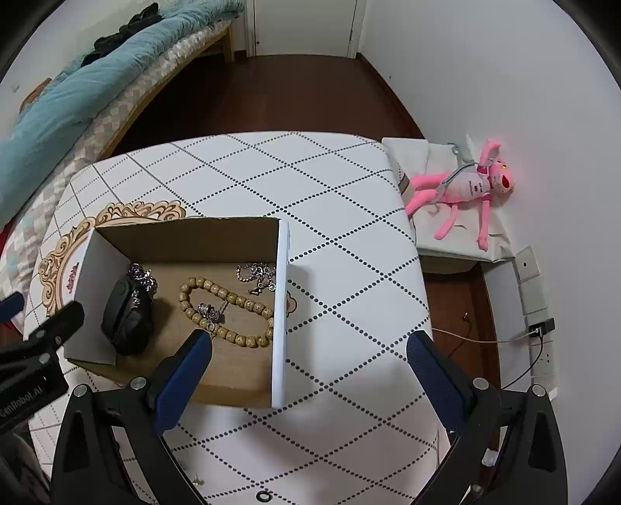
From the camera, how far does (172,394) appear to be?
2.50 inches

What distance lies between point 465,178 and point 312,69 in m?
1.448

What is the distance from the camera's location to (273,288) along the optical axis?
0.684ft

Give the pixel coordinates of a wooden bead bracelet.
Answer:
(224, 307)

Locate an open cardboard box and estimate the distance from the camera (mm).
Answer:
(186,233), 168 mm

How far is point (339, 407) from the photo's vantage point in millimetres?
174

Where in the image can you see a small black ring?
(263, 496)

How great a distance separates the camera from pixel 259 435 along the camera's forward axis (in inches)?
6.30

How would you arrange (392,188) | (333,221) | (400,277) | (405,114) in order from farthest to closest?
(405,114)
(392,188)
(333,221)
(400,277)

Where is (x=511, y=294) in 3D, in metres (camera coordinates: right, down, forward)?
(0.589, 0.087, 0.506)

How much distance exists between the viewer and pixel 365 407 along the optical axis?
0.174 meters

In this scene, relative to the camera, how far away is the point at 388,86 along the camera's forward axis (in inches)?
44.67

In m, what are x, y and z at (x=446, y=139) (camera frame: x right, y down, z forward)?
(0.544, -0.492, 0.736)

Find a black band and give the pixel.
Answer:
[125,315]

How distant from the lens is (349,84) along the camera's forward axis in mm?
1224

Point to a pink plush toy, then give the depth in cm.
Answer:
(465,187), 53.9 cm

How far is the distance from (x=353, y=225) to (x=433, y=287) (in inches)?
22.92

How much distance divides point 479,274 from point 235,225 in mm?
792

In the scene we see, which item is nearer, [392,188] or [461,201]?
[392,188]

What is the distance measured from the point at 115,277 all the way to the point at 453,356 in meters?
0.818

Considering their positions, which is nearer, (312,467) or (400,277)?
(312,467)

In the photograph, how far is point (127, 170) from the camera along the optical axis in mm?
265
